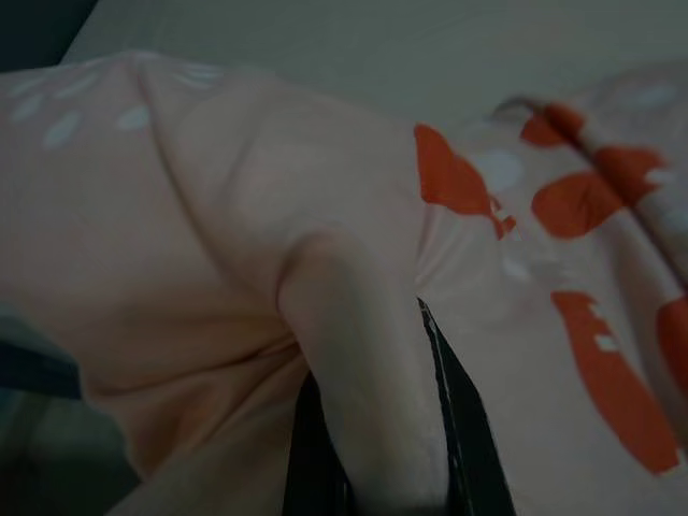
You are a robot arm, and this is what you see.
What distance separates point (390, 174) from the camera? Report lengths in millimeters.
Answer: 123 mm
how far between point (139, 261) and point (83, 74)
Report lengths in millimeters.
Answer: 88 mm
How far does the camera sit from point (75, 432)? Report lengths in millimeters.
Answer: 900 mm
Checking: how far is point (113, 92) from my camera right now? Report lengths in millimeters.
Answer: 141 mm
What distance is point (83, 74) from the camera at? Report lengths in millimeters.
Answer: 152 mm
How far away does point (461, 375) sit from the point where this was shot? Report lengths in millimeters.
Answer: 71 mm
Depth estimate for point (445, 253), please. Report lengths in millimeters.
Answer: 127 mm
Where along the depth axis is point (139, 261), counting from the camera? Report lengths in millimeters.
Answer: 108 mm
